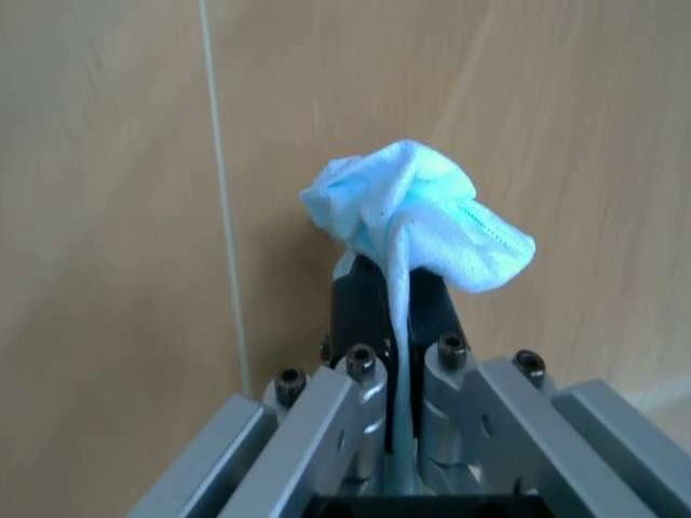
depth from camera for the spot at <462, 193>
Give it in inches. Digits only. 5.2
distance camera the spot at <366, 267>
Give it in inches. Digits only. 5.1
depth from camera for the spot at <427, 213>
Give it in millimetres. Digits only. 122
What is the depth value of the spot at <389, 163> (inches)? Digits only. 5.2
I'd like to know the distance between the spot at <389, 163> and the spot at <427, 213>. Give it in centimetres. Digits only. 2.2
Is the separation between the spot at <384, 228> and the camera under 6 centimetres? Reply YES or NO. NO
